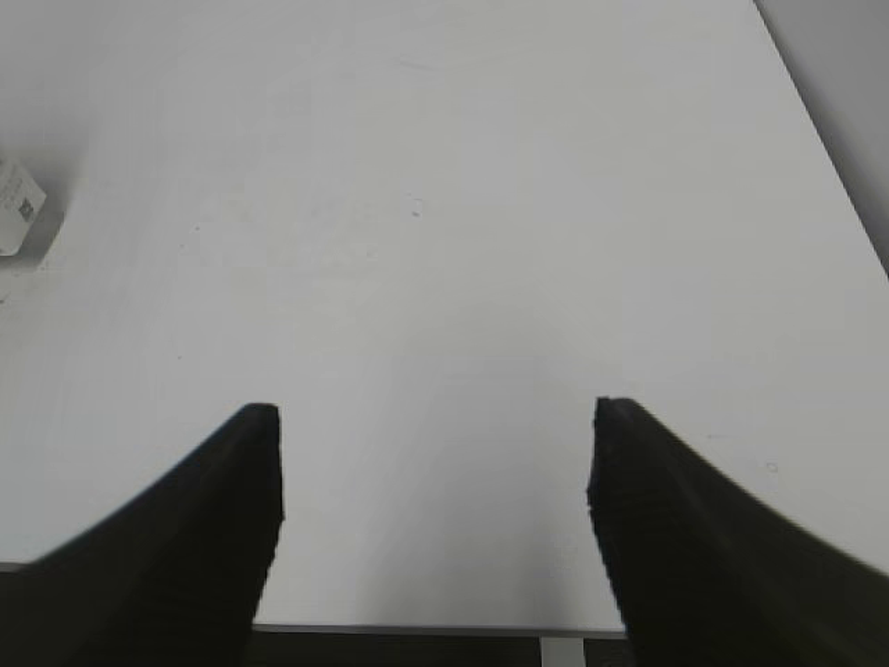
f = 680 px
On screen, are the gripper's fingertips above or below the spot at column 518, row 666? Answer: The gripper's fingertips appear above the spot at column 518, row 666 in the shot.
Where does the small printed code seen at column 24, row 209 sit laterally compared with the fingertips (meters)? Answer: Close to 0.251 m left.
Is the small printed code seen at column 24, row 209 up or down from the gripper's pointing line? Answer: Move the gripper down.
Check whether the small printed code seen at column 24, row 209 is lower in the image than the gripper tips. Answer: No.
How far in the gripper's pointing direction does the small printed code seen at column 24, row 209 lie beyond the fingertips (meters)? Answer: Looks like 0.318 m.
